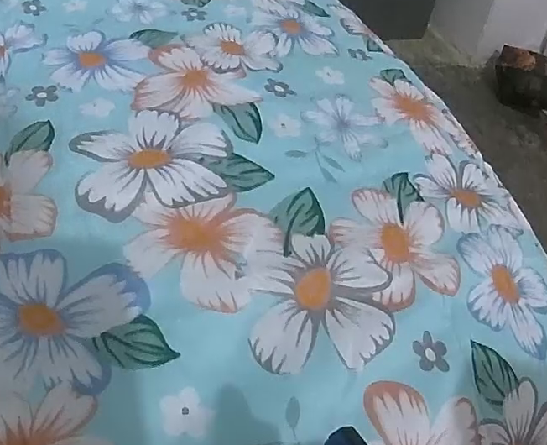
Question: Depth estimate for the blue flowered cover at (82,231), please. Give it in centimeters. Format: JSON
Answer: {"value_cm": 20.0}

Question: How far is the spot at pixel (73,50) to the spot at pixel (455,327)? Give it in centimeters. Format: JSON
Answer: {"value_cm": 26.0}

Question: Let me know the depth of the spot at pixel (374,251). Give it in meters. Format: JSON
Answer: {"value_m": 0.227}

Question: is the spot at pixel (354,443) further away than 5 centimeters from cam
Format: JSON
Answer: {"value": true}

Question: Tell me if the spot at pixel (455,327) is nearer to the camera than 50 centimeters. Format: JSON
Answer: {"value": true}

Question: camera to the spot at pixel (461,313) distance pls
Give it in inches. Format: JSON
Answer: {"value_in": 8.6}

